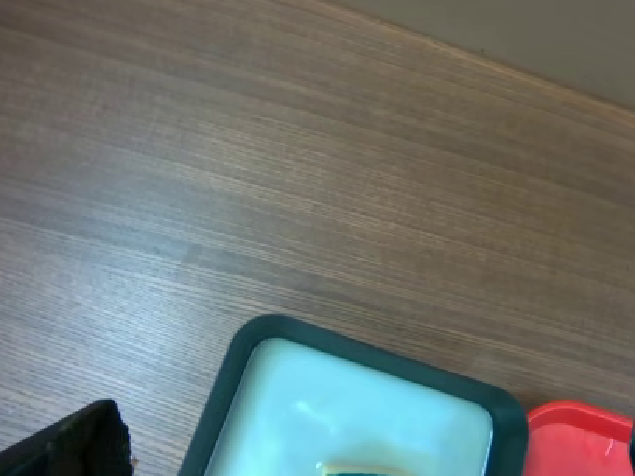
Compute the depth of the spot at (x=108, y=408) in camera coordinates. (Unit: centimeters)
9.5cm
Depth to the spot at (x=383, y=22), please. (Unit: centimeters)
44.4cm
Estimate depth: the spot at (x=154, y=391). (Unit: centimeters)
33.6cm
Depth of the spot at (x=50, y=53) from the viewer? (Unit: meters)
0.425m
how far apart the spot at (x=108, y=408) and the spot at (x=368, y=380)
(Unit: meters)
0.257m
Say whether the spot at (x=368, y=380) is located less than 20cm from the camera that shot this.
No
